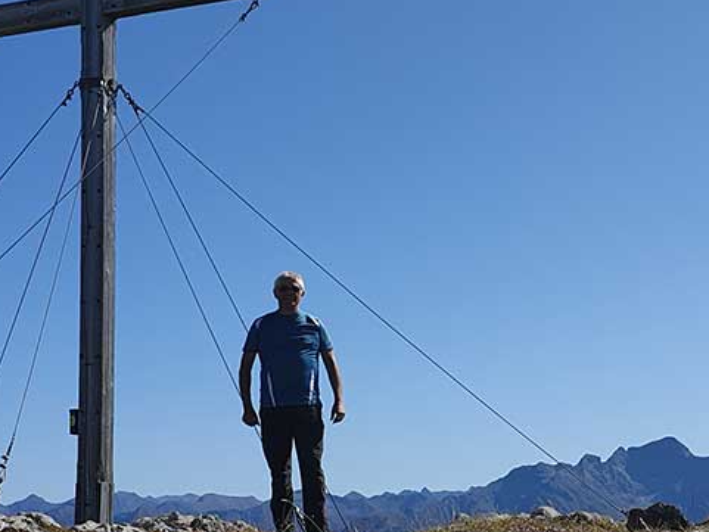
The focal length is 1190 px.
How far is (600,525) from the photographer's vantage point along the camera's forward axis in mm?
11984

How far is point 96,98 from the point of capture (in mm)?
13025

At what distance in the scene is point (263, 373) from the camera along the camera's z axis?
1124cm

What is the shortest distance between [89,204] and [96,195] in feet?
0.40

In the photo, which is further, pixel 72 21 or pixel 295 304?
pixel 72 21

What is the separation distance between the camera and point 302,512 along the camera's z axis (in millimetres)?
10807

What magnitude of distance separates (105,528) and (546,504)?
5.28m

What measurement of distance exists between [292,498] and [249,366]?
130 cm

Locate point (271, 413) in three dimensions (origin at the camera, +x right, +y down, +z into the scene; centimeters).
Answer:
(-76, 136, 1115)

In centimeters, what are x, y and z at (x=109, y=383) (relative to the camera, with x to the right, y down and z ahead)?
(-255, 123, 1275)

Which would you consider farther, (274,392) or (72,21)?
(72,21)

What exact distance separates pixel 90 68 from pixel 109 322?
279 cm

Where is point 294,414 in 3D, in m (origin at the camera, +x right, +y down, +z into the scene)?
(-0.55, 1.37, 11.12)

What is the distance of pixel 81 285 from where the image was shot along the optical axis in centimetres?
1287

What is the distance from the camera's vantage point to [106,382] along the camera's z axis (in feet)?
41.7

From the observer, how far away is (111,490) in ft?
41.3

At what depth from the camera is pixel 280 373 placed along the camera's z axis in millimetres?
11134

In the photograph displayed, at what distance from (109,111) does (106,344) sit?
2514 millimetres

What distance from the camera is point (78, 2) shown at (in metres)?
13.3

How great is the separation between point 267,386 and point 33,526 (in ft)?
7.66
